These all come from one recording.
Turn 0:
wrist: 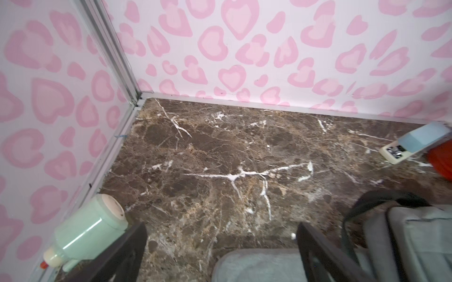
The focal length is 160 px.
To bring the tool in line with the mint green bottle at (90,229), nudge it left.
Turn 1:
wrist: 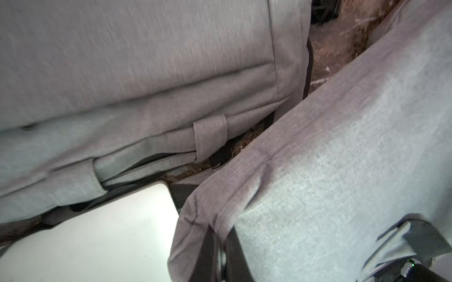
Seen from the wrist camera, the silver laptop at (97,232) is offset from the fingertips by 5.5 in left.
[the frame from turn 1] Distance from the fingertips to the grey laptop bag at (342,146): 3.4 in.
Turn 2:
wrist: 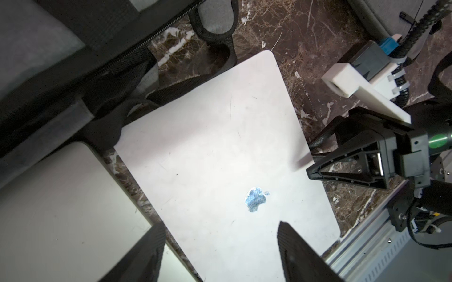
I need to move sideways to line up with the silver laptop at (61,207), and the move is 5.6 in left.
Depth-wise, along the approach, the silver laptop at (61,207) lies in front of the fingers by 1.5 in.
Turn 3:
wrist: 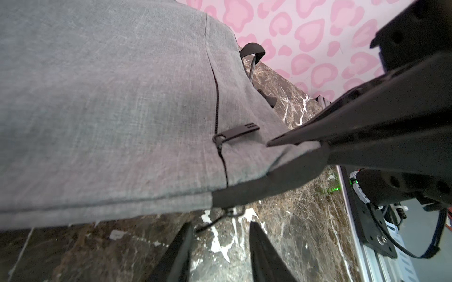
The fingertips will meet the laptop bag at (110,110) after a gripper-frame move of 2.4 in left, 2.5 in up and 0.9 in forward.
